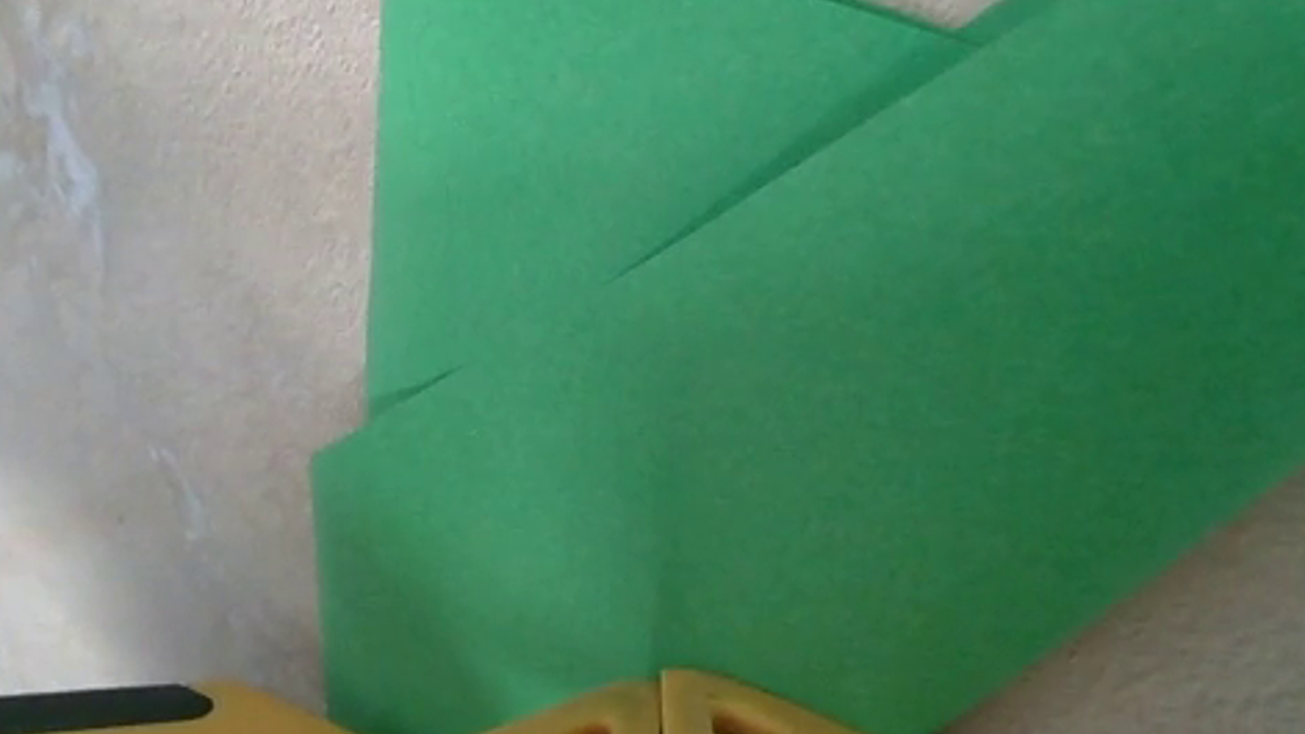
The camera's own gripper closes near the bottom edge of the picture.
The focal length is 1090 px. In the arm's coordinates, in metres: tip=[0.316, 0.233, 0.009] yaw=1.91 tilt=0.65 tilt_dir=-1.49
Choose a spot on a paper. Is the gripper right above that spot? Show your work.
Paper: pixel (890, 308)
Spot straight below the gripper: (669, 724)
Gap right in the picture ~ 0.019 m
Gap up in the picture ~ 0.042 m
Picture right, in the arm's axes = (cos(yaw), sin(yaw)) = (cos(1.91), sin(1.91)) = (-0.333, 0.943)
Picture up, in the arm's axes = (-sin(yaw), cos(yaw)) = (-0.943, -0.333)
Move = gap right * picture right + gap up * picture up = 0.019 * (-0.333, 0.943) + 0.042 * (-0.943, -0.333) = (-0.046, 0.004) m
Target = tip + move = (0.316, 0.233) + (-0.046, 0.004) = (0.270, 0.237) m
Length of the move = sqrt((-0.046)**2 + 0.004**2) = 0.046 m
Lined up (within 0.02 m)? 0.046 >= 0.02, so no
